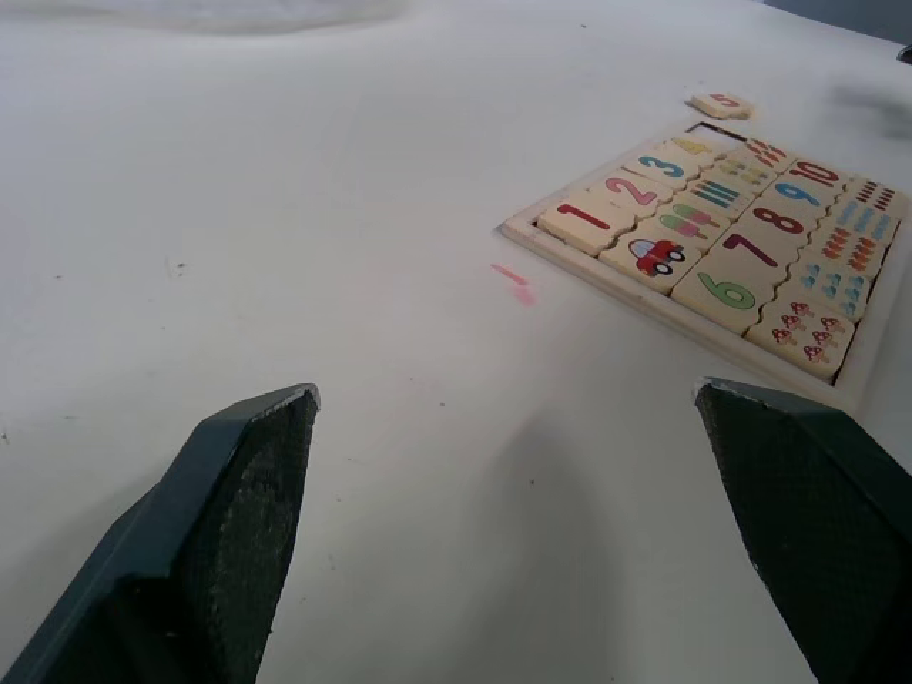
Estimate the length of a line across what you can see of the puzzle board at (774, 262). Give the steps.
Actual size ≈ 13.0 cm
Edge pixels: (574, 182), (889, 308)
Size in the image = √((889 − 574)² + (308 − 182)²) = 339 px
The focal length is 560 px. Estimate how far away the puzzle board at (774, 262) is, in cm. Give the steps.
Distance = focal length × actual size / size in the image = 560 × 13.0 / 339 = 21.5 cm
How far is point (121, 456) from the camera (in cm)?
11.7
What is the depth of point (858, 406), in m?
0.166
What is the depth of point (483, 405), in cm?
14.4
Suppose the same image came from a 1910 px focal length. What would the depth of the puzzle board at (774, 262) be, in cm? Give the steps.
Distance = focal length × actual size / size in the image = 1910 × 13.0 / 339 = 73.2 cm
